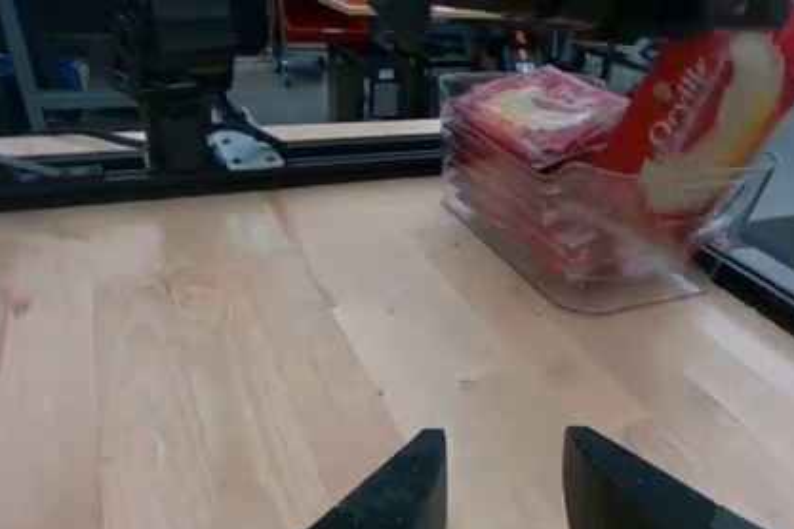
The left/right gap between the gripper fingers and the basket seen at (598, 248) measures 9.3 centimeters right.
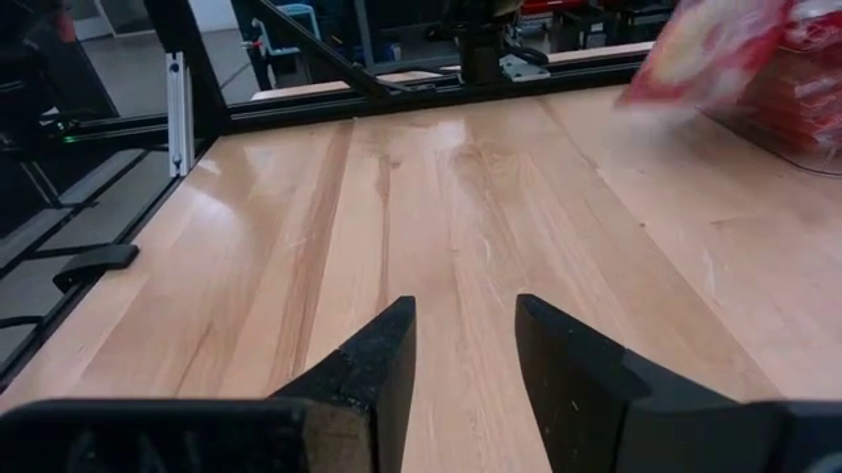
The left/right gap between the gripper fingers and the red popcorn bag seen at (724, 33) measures 23.3 centimeters right.
